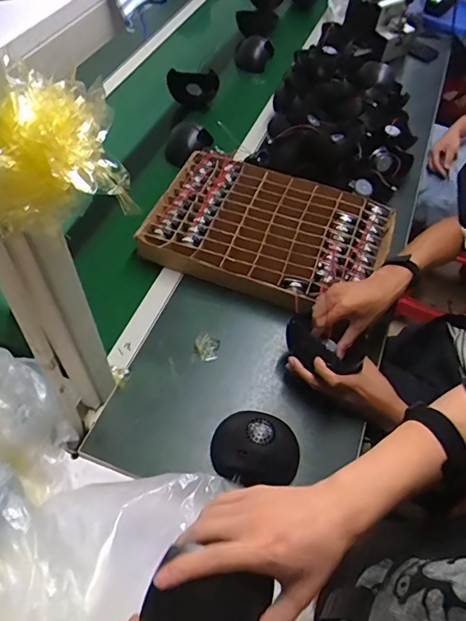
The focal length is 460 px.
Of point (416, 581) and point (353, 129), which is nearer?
point (416, 581)

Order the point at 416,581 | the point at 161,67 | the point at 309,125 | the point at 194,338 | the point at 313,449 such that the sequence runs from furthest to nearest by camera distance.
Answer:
the point at 161,67
the point at 309,125
the point at 194,338
the point at 313,449
the point at 416,581

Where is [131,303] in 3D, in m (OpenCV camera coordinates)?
(-0.280, -0.019, 1.276)

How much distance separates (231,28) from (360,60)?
1.542 ft

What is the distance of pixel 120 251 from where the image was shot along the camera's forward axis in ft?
3.787

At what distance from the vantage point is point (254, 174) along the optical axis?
100.4 centimetres

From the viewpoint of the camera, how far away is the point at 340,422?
75.7 cm

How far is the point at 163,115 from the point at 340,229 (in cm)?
63.0

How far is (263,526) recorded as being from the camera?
1.166ft

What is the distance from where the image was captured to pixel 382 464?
1.314 ft

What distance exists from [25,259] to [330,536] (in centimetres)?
36.4

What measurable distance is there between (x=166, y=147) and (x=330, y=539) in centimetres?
95.3

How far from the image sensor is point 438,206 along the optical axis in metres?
1.353

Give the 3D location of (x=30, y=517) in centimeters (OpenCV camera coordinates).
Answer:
(-22.6, 23.1, 51.8)

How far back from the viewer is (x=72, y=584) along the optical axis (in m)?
0.452

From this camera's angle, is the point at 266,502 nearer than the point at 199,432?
Yes

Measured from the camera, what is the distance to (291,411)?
29.84 inches

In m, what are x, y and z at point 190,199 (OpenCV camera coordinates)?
(-0.087, -0.229, 0.956)

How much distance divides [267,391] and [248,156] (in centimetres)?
56.8

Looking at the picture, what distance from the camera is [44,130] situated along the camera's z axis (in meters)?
0.327

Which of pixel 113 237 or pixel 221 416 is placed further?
pixel 113 237

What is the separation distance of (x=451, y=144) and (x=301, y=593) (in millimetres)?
1332

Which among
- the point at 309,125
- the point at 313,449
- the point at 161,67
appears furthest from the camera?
the point at 161,67
